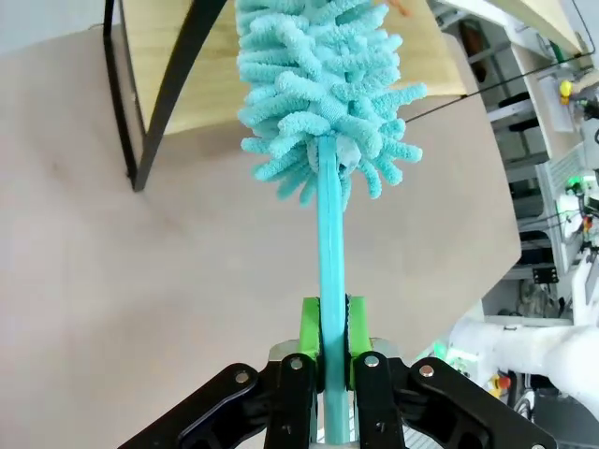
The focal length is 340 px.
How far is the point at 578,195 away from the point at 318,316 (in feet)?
6.051

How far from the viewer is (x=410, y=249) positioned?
53.8 cm

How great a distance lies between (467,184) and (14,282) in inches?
30.13

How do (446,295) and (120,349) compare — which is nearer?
(120,349)

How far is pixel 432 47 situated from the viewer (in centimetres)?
36.9

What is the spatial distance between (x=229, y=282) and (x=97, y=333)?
0.532 ft

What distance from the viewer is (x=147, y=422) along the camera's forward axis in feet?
1.038

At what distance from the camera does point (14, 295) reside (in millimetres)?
259

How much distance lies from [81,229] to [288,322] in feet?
0.880

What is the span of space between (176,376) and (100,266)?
0.148 meters

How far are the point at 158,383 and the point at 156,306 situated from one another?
0.090m

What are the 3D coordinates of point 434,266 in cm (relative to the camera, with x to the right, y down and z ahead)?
(23.8, 6.4, 56.7)

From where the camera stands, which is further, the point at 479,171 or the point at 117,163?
the point at 479,171

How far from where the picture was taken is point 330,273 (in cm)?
12.5

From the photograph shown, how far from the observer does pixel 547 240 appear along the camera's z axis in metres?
1.886

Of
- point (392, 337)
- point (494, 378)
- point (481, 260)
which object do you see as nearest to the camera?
point (392, 337)

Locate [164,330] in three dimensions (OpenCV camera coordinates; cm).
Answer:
(-14.9, 11.0, 34.1)

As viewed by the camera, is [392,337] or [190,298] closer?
[190,298]

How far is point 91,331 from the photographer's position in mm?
300

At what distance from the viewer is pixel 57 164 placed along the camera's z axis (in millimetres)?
294

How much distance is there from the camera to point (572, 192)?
4.882 feet

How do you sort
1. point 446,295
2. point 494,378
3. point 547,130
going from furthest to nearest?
point 547,130 → point 494,378 → point 446,295

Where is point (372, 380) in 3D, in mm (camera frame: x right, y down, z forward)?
(22, 45, 94)
